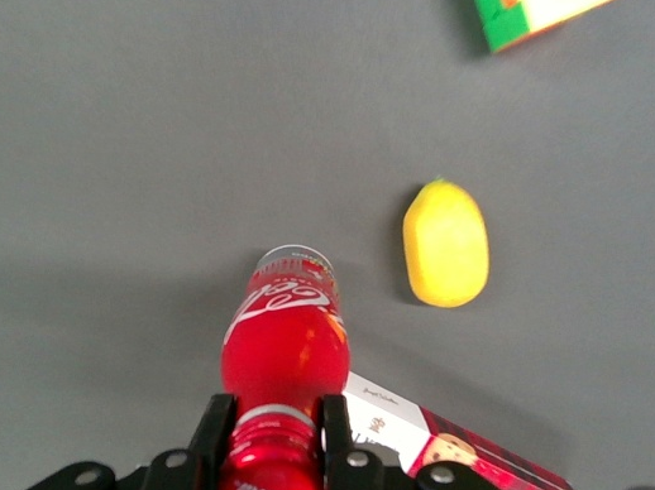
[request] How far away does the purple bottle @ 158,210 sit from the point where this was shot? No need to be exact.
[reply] Not in view
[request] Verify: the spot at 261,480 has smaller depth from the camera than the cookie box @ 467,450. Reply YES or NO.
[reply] YES
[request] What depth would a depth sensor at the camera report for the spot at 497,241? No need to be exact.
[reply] 355 mm
